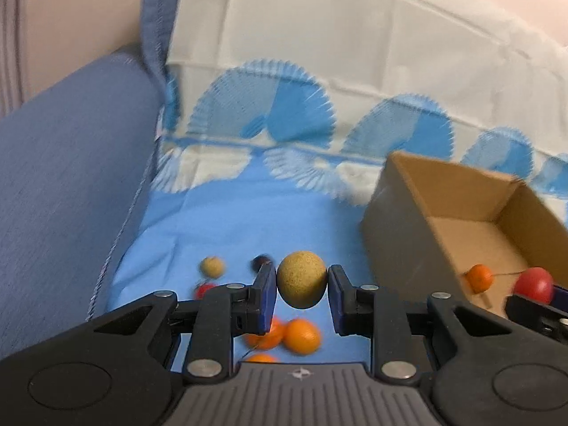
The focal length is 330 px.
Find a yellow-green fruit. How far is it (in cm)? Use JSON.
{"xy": [302, 275], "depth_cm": 14.0}
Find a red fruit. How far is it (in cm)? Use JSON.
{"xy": [534, 283], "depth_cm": 16.9}
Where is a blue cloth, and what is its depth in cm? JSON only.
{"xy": [52, 189], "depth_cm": 22.3}
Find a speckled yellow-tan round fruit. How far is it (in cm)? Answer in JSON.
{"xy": [213, 267], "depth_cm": 36.7}
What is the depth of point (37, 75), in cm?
63.8
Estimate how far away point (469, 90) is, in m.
0.66
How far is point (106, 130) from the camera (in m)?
0.33
